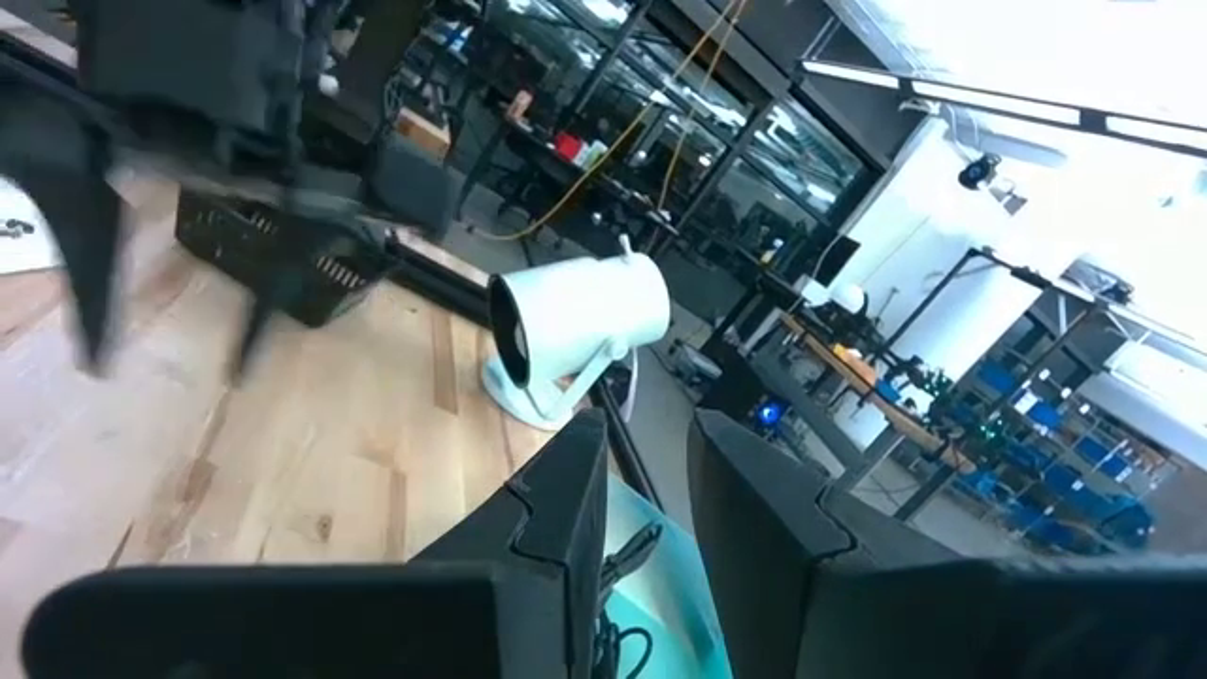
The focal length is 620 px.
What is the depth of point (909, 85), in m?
3.901
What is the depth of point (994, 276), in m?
3.682
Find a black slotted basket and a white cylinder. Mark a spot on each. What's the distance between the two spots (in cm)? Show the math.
Black slotted basket: pixel (229, 229), depth ≈ 46.2 cm
White cylinder: pixel (576, 302), depth ≈ 54.6 cm
Gap across the image ≈ 26.5 cm
Depth gap = 54.6 − 46.2 = 8.4 cm
Total distance = √(gap across the image² + depth gap²) = √(26.5² + 8.4²) = 27.8 cm
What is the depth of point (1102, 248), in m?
3.958
